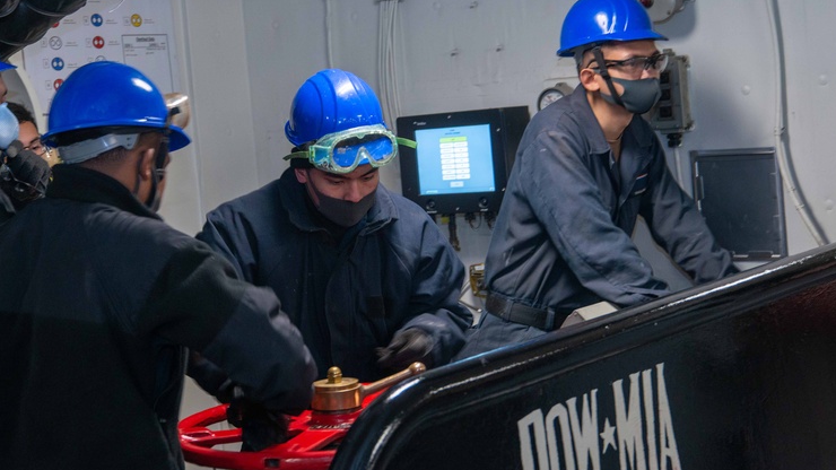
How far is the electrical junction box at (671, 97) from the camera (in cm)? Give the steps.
Edges: (667, 49), (672, 134)
Physical size ≈ 31.4 cm
Size in pixels = sqrt((672 - 667)^2 + (134 - 49)^2) = 85 px
Focal length ≈ 1080 px
Distance from the camera = focal length * physical size / size in pixels = 1080 * 31.4 / 85 = 399.0 cm
